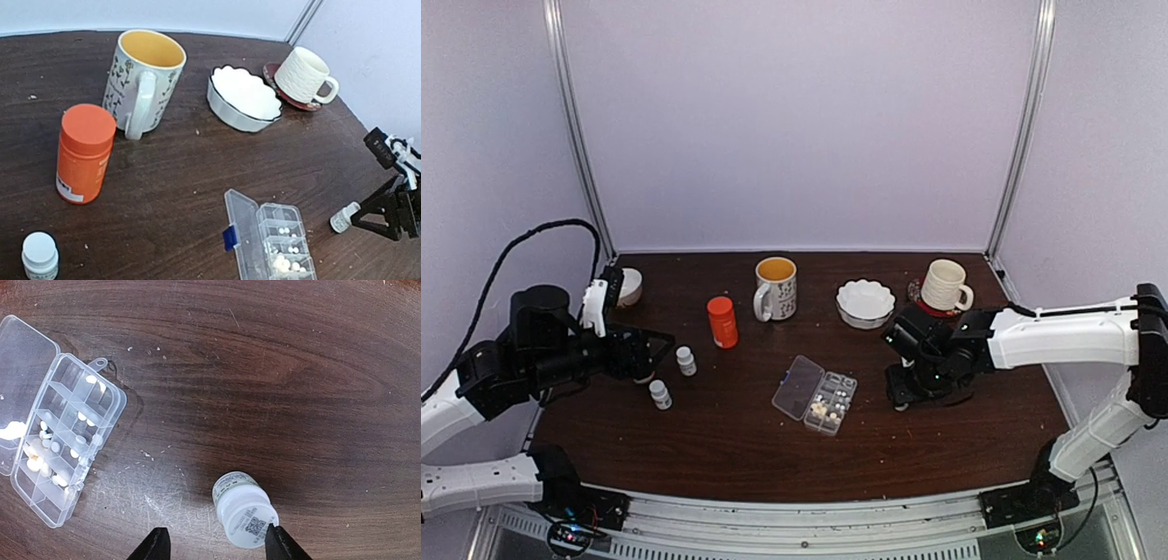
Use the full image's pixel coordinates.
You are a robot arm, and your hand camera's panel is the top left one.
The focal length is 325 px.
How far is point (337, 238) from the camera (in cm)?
46.0
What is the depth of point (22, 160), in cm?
36.8
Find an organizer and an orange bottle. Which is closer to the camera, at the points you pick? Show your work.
Organizer: at (272, 248), depth ≈ 39.4 cm
Orange bottle: at (84, 153), depth ≈ 29.1 cm
Compare the depths: 29.1 < 39.4
Answer: orange bottle
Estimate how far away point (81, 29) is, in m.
0.604
